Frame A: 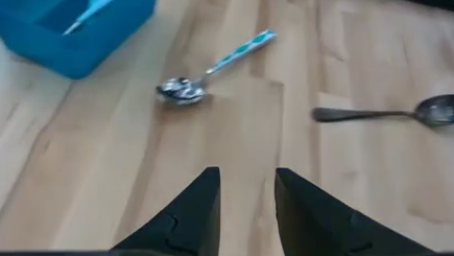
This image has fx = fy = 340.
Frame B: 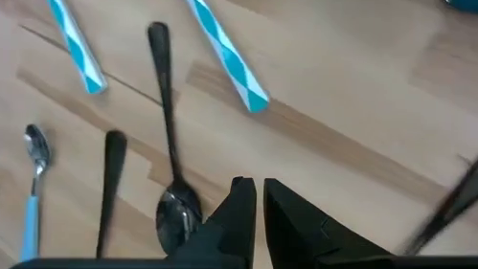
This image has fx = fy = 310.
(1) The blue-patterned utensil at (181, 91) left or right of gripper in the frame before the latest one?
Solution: left
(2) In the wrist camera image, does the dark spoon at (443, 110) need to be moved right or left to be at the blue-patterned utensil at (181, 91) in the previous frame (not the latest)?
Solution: left
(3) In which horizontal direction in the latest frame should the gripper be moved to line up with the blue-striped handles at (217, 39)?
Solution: left
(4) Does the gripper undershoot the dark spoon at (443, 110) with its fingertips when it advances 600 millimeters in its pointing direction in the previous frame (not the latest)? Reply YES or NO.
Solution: NO.
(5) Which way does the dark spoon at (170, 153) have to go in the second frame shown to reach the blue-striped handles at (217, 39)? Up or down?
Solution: up
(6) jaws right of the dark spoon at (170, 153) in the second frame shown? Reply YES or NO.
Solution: YES.
